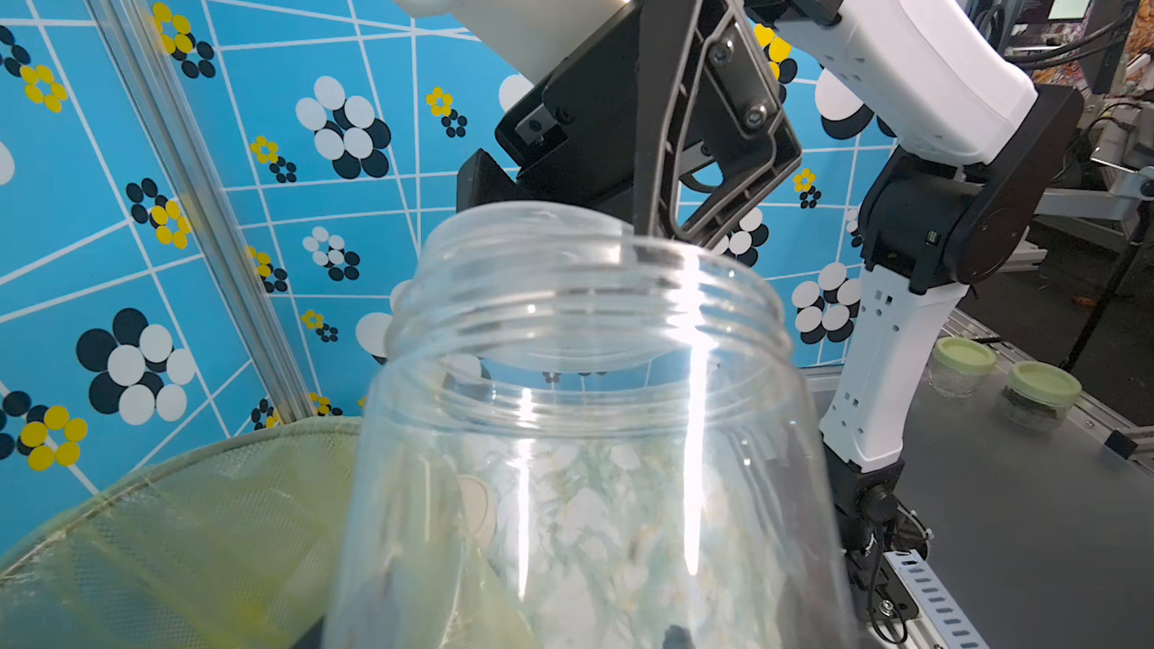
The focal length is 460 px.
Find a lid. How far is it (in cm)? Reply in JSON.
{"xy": [1036, 380], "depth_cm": 66.2}
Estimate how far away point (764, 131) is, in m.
0.137
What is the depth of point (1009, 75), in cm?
27.3
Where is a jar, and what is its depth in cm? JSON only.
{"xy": [963, 360], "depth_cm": 70.9}
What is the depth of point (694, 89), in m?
0.121
